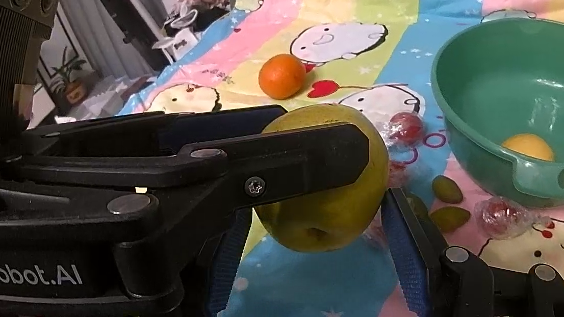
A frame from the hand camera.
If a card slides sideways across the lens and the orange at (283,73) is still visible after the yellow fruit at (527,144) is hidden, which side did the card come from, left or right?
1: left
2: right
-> 2
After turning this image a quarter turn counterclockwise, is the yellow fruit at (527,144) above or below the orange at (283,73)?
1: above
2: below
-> 1
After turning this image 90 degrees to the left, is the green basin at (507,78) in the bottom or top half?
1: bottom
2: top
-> 2
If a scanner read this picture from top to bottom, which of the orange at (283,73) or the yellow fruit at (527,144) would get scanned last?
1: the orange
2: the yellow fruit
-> 2
